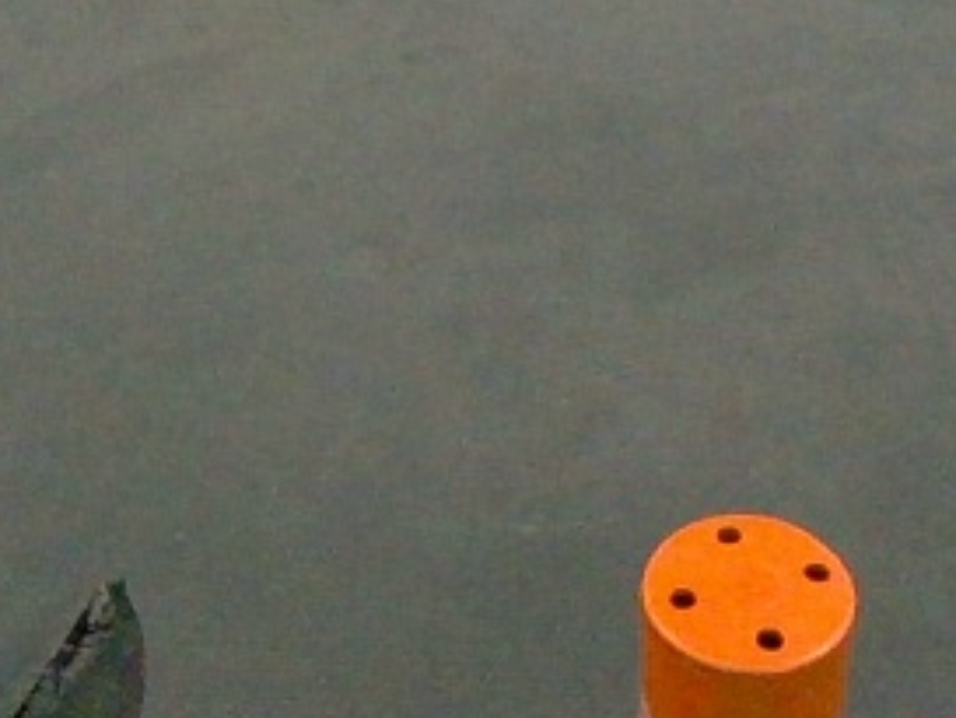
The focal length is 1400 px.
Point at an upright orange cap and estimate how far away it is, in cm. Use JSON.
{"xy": [747, 712], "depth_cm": 27.5}
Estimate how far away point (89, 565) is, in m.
0.40
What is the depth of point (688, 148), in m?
0.67
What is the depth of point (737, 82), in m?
0.75
